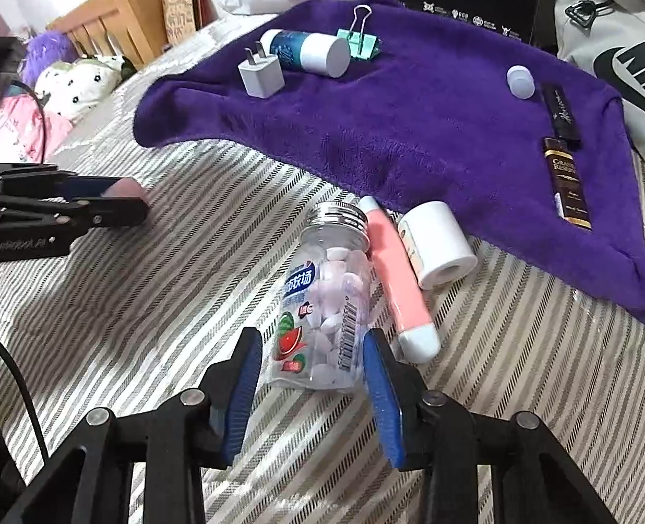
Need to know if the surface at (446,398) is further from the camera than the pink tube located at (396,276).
nope
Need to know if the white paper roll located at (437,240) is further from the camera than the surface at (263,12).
nope
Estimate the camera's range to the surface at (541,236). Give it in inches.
4.9 inches
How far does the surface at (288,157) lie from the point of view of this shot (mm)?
190 millimetres
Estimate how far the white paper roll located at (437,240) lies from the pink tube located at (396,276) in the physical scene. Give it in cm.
2.5 centimetres
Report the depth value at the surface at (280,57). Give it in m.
0.233 metres
